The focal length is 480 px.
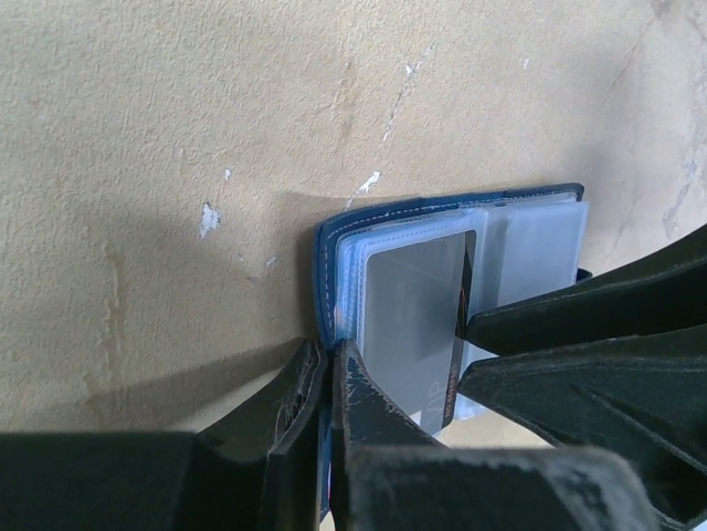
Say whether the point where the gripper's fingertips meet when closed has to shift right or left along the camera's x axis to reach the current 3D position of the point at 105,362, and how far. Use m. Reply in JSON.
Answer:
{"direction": "left", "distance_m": 0.053}

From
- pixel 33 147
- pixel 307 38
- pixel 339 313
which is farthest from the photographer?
pixel 339 313

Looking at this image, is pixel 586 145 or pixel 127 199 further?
pixel 586 145

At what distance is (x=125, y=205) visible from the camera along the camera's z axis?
108 mm

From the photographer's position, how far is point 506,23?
0.559 ft

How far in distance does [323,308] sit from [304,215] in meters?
0.029

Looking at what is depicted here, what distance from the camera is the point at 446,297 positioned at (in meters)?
0.180

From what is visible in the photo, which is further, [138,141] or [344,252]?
[344,252]

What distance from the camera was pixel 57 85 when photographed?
94 mm

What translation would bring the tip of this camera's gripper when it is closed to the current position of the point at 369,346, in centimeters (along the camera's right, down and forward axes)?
(1.2, 0.1, 1.1)

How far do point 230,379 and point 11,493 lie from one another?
11.1 centimetres

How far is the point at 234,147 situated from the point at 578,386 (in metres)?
0.123

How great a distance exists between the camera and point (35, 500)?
0.030m

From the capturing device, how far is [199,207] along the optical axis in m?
0.119

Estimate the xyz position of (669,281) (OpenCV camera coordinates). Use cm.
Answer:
(10.5, 0.5, 15.6)

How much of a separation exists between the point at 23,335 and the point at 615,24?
10.12 inches

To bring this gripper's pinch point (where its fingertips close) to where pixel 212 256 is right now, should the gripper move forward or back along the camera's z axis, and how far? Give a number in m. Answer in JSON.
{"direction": "back", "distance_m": 0.023}

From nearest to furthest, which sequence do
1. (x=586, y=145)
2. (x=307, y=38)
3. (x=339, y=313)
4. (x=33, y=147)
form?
1. (x=33, y=147)
2. (x=307, y=38)
3. (x=339, y=313)
4. (x=586, y=145)

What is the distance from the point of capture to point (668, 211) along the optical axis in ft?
1.078

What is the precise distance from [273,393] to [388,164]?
8.7cm

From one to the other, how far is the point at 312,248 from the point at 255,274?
0.77 inches

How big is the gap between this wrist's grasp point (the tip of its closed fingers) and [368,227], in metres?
0.040

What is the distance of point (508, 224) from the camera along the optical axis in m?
0.190

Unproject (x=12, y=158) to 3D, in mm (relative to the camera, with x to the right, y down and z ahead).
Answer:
(-67, -21, 93)

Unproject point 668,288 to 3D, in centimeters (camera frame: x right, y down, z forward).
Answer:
(10.5, 0.8, 15.7)

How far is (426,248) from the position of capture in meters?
0.166

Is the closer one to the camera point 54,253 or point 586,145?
point 54,253
